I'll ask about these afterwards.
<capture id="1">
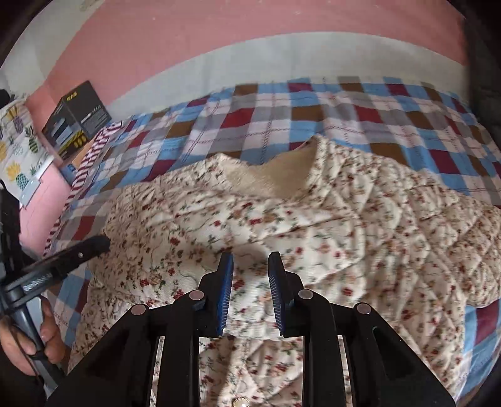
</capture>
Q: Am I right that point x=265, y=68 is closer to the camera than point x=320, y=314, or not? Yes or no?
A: no
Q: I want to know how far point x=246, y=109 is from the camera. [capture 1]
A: It's roughly 16.5 inches from the lens.
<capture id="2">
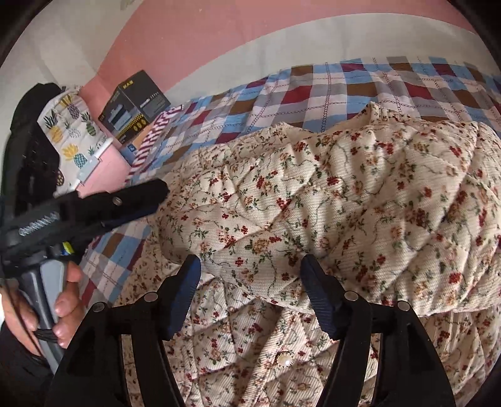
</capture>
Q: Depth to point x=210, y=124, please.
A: About 19.6 inches from the camera.
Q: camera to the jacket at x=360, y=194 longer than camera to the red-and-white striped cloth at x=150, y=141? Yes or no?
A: no
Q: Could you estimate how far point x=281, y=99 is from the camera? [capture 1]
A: It's 16.7 inches away.
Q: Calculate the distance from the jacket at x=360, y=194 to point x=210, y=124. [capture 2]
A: Just about 19.0 inches.
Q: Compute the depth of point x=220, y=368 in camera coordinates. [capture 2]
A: Point x=220, y=368 sits about 5.0 inches away.
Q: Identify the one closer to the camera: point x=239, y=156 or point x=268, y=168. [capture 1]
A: I'd say point x=268, y=168.
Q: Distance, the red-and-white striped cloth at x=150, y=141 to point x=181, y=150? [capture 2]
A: Straight line: 11.9 inches.
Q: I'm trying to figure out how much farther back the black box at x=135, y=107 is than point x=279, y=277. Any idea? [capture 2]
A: The black box at x=135, y=107 is farther by 21.5 inches.
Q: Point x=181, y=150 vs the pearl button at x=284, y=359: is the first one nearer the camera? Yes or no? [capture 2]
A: no
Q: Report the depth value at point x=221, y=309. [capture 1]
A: The camera is 2.9 inches from point x=221, y=309.
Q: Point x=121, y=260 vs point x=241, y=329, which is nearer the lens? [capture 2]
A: Point x=241, y=329 is closest.
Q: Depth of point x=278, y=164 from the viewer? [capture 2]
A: Approximately 5.8 inches.
